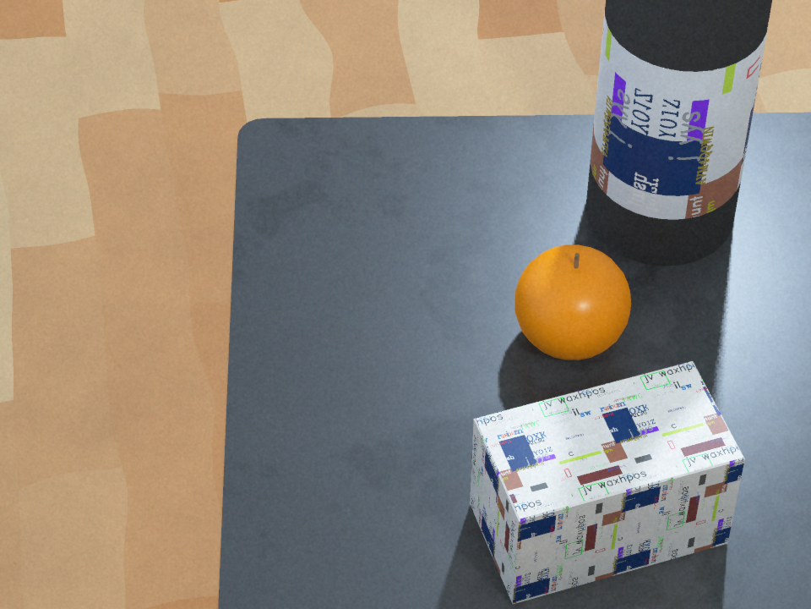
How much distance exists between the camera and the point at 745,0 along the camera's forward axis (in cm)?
113.4

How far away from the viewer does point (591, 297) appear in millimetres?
1195

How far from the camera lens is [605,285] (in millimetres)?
1200

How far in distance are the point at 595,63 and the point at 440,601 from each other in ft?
1.353

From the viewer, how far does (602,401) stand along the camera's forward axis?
1.122 m

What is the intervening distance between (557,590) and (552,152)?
0.315 metres

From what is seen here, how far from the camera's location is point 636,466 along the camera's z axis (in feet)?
3.596

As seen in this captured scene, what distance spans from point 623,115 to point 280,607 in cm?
32.6

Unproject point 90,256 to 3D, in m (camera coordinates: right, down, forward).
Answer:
(-0.183, -0.028, 1.286)

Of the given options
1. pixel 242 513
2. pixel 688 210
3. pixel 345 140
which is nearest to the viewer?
pixel 242 513

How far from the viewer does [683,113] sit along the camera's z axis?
118.8 centimetres

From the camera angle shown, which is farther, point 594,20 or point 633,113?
point 594,20

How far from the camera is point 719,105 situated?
118.8 centimetres

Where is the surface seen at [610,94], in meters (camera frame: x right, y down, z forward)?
(0.112, -0.115, 1.210)

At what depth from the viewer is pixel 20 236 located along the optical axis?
1296 millimetres

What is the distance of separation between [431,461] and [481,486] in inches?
2.39

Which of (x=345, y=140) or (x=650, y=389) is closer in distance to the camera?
(x=650, y=389)

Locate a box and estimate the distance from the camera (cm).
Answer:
[604, 480], 109.0 cm
